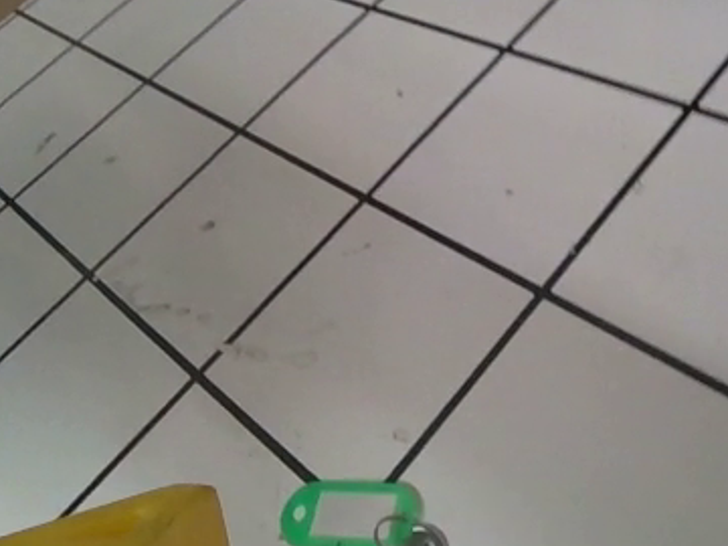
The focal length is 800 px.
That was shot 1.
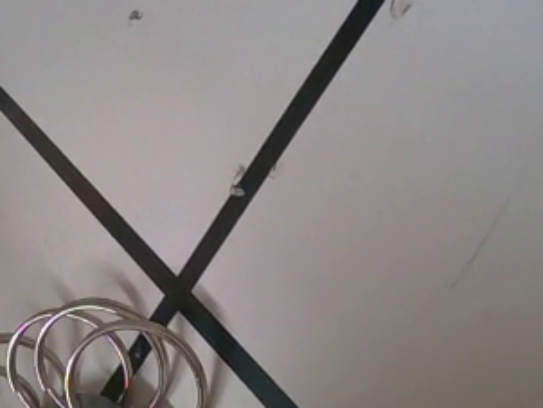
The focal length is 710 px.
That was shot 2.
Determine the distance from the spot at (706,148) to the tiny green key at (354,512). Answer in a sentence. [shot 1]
As the crow flies, the spot at (706,148) to the tiny green key at (354,512) is 7.2in.
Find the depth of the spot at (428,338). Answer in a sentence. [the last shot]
Along the camera's viewing axis, the spot at (428,338) is 3.7in out.
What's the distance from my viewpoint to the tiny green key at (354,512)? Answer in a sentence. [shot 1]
The camera depth at the tiny green key at (354,512) is 10.4in.
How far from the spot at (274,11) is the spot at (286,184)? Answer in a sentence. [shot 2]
The estimated distance from the spot at (274,11) to the spot at (286,184) is 1.1in.
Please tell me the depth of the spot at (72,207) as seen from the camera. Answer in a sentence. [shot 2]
The spot at (72,207) has a depth from the camera of 5.3in.
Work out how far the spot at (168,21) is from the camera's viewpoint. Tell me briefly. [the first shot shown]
The camera is separated from the spot at (168,21) by 20.3in.
